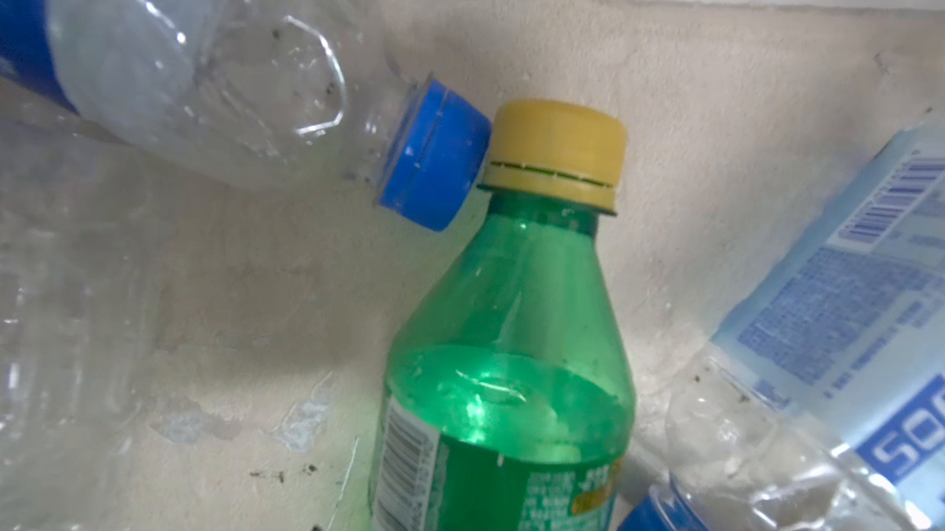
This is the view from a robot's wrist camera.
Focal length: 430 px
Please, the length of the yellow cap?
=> 1.1 inches.
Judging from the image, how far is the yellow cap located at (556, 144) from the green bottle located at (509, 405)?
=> 1.9 inches.
